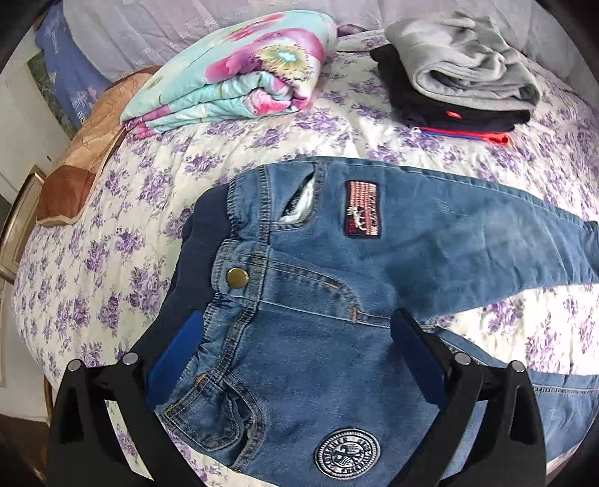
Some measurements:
Query: Compare the depth of the jeans seen at (x=318, y=300) and the bedspread seen at (x=150, y=180). Which is farther?
Result: It's the bedspread.
Query: Depth of pixel (x=391, y=385) from the viewer?
Result: That's 0.143 metres.
Query: Please report the distance between the lens and pixel (x=361, y=102).
Result: The depth is 0.322 metres.
Query: between pixel (x=348, y=194) and pixel (x=269, y=430) which is further from camera
Result: Probably pixel (x=348, y=194).
Query: Work out how far pixel (x=195, y=104) is from the camera's viewpoint.
Result: Pixel (x=195, y=104) sits about 0.329 metres away.
